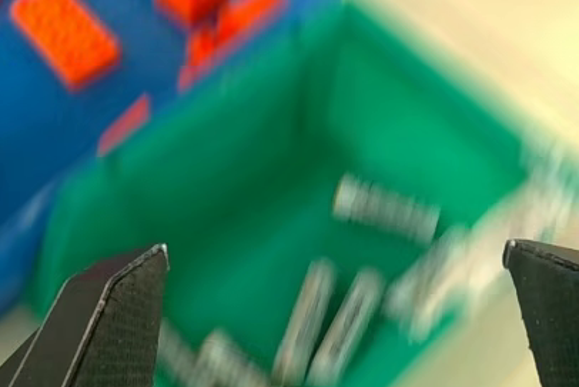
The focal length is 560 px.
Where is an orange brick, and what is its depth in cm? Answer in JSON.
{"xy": [64, 32], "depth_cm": 30.4}
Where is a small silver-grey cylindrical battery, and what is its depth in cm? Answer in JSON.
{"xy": [303, 333], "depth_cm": 22.7}
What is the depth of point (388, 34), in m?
0.225
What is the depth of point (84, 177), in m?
0.193
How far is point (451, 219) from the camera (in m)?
0.246
